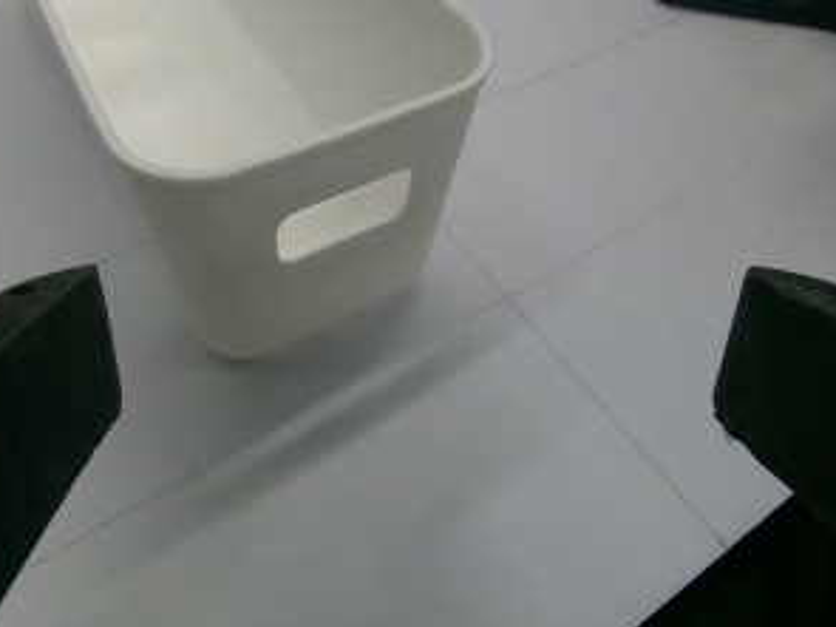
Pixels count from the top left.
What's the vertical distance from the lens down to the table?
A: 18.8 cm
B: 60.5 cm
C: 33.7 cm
A
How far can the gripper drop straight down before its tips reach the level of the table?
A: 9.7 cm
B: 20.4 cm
A
